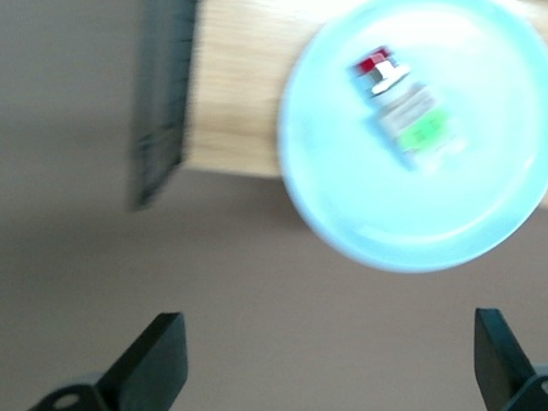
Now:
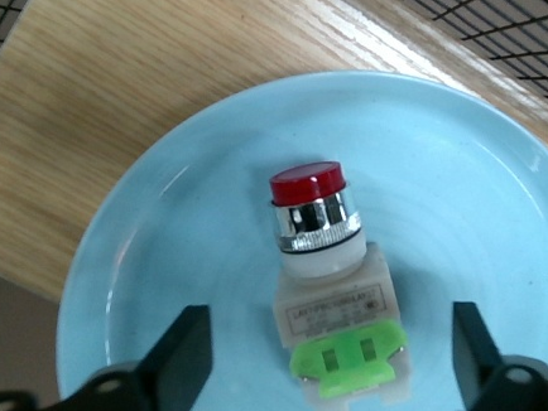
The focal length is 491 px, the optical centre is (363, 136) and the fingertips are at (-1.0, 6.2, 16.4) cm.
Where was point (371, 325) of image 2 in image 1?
[432, 112]
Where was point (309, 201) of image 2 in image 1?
[378, 65]
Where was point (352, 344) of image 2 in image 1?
[427, 124]
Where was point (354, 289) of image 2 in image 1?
[417, 97]
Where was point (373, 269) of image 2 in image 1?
[422, 84]
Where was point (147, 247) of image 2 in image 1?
[308, 126]
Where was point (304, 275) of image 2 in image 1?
[389, 101]
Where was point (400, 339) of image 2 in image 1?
[448, 114]
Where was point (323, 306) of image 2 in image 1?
[405, 111]
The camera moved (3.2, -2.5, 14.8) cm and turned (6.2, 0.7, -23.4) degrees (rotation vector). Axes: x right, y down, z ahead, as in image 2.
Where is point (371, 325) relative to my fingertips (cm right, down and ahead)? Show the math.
Same point in image 1: (432, 112)
Lens distortion: small
With the camera's turn undone = (432, 112) rotated by (-6.2, -0.7, 23.4) degrees = (419, 192)
Disparity in y = 192 − 325 = -133 px
Pixels from centre = 192 − 136 = 56 px
Depth = (focal length × move down − pixels from centre × move ahead) / disparity = (491 × (-2.5) − 56 × 14.8) / (-133) = (-1227.5 − 828.8) / (-133) = -2056.3 / (-133) = 15.5 cm
Right of the camera = (x − centre x) × depth / focal length = (371 − 363) × 15.5 / 491 = 0.3 cm
Down from the camera = (y − centre y) × depth / focal length = (325 − 136) × 15.5 / 491 = 6.0 cm
From the fingertips = (right, down, depth) − fingertips = (0.3, 6.0, 15.5) − (-1.0, 6.2, 16.4) = (1.3, -0.2, -0.9) cm
Between the fingers? yes
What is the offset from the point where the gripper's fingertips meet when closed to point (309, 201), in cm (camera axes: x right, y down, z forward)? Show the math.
Same point in image 1: (378, 65)
Lens distortion: small
With the camera's turn undone = (378, 65) rotated by (-6.2, -0.7, 23.4) degrees = (388, 128)
Disparity in x = 388 − 309 = 79 px
Pixels from centre = 388 − 363 = 25 px
Depth = (focal length × move right − pixels from centre × move ahead) / disparity = (491 × 3.2 − 25 × 14.8) / 79 = (1571.2 − 370) / 79 = 1201.2 / 79 = 15.2 cm
Right of the camera = (x − centre x) × depth / focal length = (309 − 363) × 15.2 / 491 = -1.7 cm
Down from the camera = (y − centre y) × depth / focal length = (201 − 136) × 15.2 / 491 = 2.0 cm
From the fingertips = (right, down, depth) − fingertips = (-1.7, 2.0, 15.2) − (-1.0, 6.2, 16.4) = (-0.7, -4.2, -1.2) cm
Between the fingers? no
